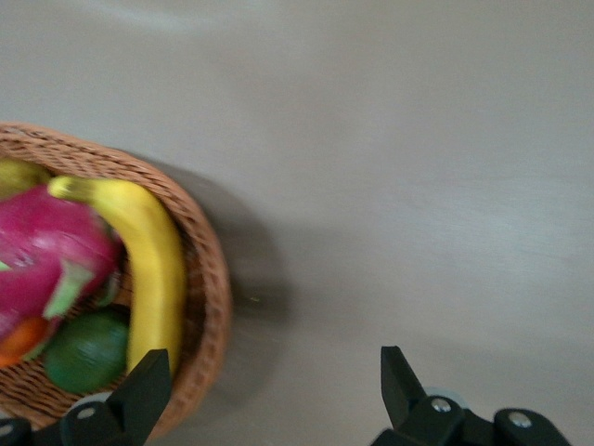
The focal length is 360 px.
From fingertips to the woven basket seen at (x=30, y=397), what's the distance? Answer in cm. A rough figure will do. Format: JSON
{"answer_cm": 31}

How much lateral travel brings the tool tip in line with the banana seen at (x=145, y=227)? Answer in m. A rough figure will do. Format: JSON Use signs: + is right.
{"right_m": -0.11}

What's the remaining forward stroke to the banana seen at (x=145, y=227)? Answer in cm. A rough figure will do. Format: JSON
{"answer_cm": 13}

